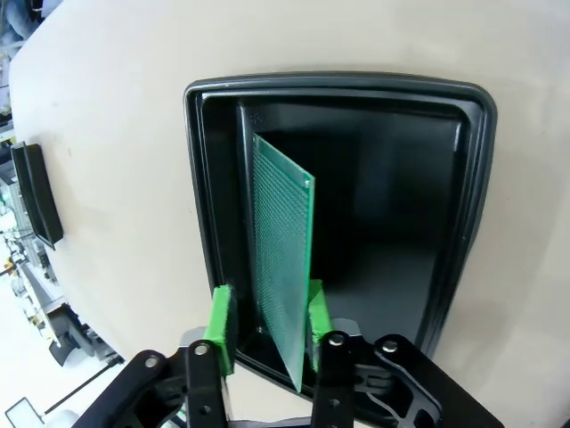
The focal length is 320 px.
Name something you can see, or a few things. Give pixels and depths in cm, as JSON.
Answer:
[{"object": "black tray", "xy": [481, 178], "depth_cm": 9.3}, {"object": "green board", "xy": [284, 242], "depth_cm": 15.0}]

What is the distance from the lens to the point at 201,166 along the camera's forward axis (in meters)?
0.16

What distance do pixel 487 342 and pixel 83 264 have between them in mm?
529

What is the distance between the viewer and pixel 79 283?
50.0 centimetres

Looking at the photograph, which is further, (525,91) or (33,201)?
(33,201)

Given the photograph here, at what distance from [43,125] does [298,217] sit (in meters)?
0.45

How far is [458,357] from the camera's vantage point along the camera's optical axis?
0.508 feet

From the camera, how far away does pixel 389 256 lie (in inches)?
6.09

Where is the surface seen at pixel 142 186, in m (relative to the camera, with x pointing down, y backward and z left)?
(-0.029, -0.257, 0.123)

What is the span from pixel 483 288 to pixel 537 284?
0.03 metres

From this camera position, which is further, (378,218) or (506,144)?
(378,218)

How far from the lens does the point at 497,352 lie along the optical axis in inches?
5.51

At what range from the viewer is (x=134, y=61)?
0.21m

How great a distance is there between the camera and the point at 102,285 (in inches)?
16.58

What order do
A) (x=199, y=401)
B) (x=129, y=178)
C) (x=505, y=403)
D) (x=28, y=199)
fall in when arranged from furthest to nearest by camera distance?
(x=28, y=199), (x=129, y=178), (x=505, y=403), (x=199, y=401)

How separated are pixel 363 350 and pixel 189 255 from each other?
0.19 m

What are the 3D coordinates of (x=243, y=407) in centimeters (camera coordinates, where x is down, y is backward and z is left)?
(21.1, -32.1, 4.8)

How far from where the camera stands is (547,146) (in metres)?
0.10
